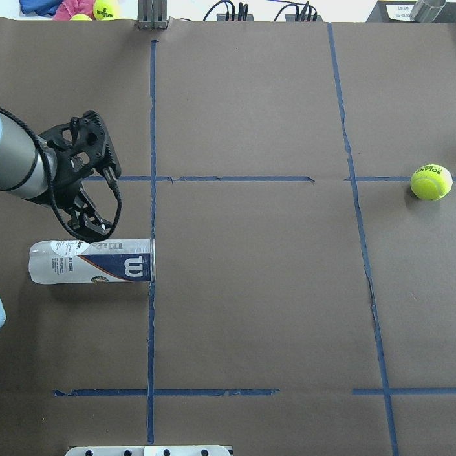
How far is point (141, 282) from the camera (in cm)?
81.8
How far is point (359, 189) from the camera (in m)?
0.890
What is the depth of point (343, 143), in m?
0.930
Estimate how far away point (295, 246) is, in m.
0.853
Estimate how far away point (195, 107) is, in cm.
96.0
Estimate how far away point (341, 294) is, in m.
0.821
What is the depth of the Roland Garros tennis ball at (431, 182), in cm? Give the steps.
Actual size: about 6.6 cm
Edge pixels: (431, 164), (431, 200)
Apparent size = 200 - 164 = 36 px
Focal length: about 450 px
Distance from the camera = focal length * actual size / apparent size = 450 * 6.6 / 36 = 82.5 cm
